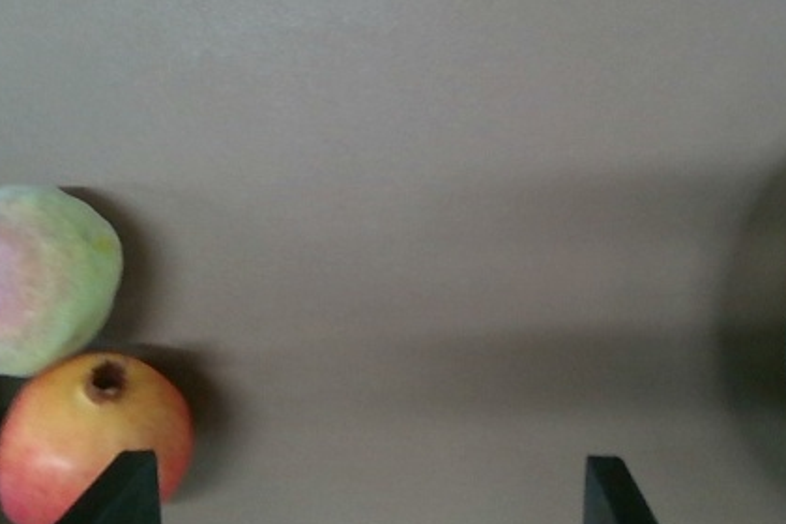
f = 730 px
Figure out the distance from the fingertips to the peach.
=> Close to 19.0 cm.
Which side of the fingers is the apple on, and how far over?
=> 12.0 cm left, more or less.
